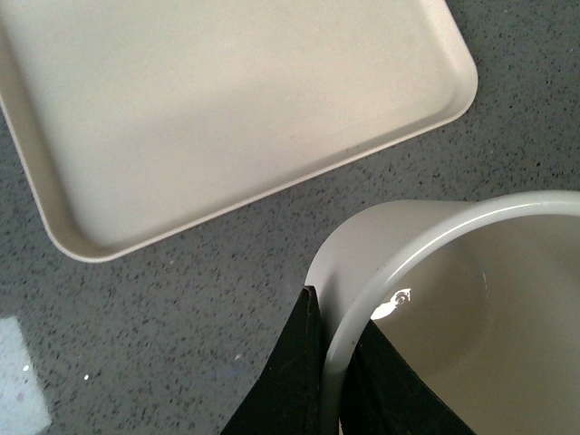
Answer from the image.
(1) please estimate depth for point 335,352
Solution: 7.3 centimeters
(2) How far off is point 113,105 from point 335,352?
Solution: 24.1 centimeters
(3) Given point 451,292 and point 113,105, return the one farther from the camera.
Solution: point 113,105
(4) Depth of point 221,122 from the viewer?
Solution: 24.6 centimeters
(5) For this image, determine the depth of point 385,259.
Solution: 7.0 centimeters
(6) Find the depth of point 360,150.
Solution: 24.6 centimeters
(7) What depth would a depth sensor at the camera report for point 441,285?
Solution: 16.6 centimeters
